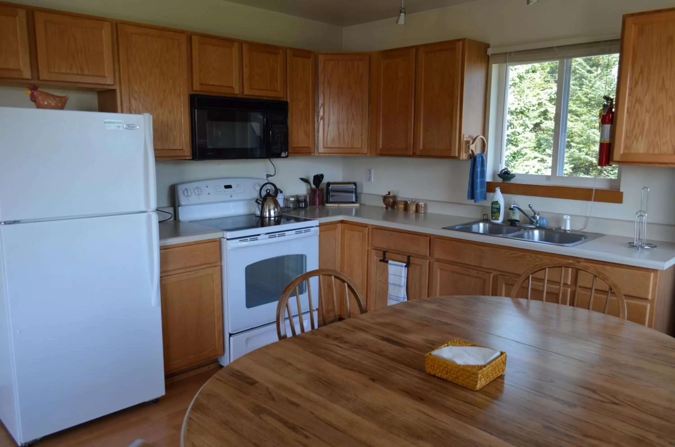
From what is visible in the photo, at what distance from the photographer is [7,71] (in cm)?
242

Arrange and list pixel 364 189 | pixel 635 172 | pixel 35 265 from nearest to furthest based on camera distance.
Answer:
1. pixel 35 265
2. pixel 635 172
3. pixel 364 189

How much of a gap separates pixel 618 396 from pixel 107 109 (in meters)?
2.86

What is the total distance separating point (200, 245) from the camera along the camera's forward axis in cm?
292

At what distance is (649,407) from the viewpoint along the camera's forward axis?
3.86ft

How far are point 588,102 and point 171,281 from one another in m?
2.71

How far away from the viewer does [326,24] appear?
4215mm

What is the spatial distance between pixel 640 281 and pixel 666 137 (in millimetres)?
713

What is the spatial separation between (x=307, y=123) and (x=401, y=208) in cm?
100

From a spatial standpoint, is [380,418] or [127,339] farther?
[127,339]

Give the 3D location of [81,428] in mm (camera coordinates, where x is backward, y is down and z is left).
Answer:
(-2504, 1028, 1280)

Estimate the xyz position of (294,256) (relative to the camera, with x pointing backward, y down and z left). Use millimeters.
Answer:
(-3424, 229, 295)

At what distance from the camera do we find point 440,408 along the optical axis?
1.17m

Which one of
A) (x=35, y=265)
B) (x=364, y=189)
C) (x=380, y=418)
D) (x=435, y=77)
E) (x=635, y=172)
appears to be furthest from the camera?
(x=364, y=189)

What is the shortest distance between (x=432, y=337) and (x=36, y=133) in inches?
73.1

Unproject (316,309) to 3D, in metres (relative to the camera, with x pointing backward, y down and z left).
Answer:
(-3.62, 0.62, 0.16)

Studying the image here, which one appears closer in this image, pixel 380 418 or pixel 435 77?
pixel 380 418

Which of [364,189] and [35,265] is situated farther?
[364,189]

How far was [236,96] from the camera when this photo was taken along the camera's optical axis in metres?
3.33

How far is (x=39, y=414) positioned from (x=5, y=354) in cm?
32

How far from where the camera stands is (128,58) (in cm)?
281

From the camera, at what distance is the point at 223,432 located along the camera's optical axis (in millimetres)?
1075

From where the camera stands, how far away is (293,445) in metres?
1.03
